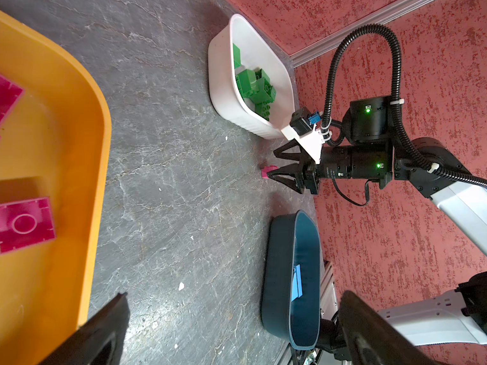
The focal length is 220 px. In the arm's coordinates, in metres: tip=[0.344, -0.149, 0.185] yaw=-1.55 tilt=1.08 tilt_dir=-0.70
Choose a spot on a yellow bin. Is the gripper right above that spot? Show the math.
Yellow bin: at (10, 301)
Going straight down, the gripper lands at: (84, 273)
Error right in the picture ≈ -0.047 m
Error up in the picture ≈ -0.013 m
Picture right, in the arm's axes = (cos(yaw), sin(yaw)) = (cos(-1.55), sin(-1.55)) = (0.021, -1.000)
Picture up, in the arm's axes = (-sin(yaw), cos(yaw)) = (1.000, 0.021)
Move = error right · picture right + error up · picture up = -0.047 · (0.021, -1.000) + (-0.013) · (1.000, 0.021) = (-0.014, 0.047) m
Goal = tip + move = (0.344, -0.149) + (-0.014, 0.047) = (0.330, -0.102) m
Length of the move = √((-0.014)² + 0.047²) = 0.049 m
Lined up (within 0.02 m)? 0.049 ≥ 0.02, so no
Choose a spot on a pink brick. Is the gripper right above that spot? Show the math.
Pink brick: at (21, 225)
Going straight down, the gripper lands at: (84, 273)
Error right in the picture ≈ -0.052 m
Error up in the picture ≈ 0.037 m
Picture right, in the arm's axes = (cos(yaw), sin(yaw)) = (cos(-1.55), sin(-1.55)) = (0.021, -1.000)
Picture up, in the arm's axes = (-sin(yaw), cos(yaw)) = (1.000, 0.021)
Move = error right · picture right + error up · picture up = -0.052 · (0.021, -1.000) + 0.037 · (1.000, 0.021) = (0.036, 0.053) m
Goal = tip + move = (0.344, -0.149) + (0.036, 0.053) = (0.380, -0.096) m
Length of the move = √(0.036² + 0.053²) = 0.064 m
Lined up (within 0.02 m)? 0.064 ≥ 0.02, so no
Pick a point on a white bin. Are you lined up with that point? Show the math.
White bin: at (240, 34)
Going straight down, the gripper lands at: (84, 273)
Error right in the picture ≈ 0.173 m
Error up in the picture ≈ 0.368 m
Picture right, in the arm's axes = (cos(yaw), sin(yaw)) = (cos(-1.55), sin(-1.55)) = (0.021, -1.000)
Picture up, in the arm's axes = (-sin(yaw), cos(yaw)) = (1.000, 0.021)
Move = error right · picture right + error up · picture up = 0.173 · (0.021, -1.000) + 0.368 · (1.000, 0.021) = (0.372, -0.165) m
Goal = tip + move = (0.344, -0.149) + (0.372, -0.165) = (0.716, -0.314) m
Length of the move = √(0.372² + (-0.165)²) = 0.407 m
Lined up (within 0.02 m)? 0.407 ≥ 0.02, so no
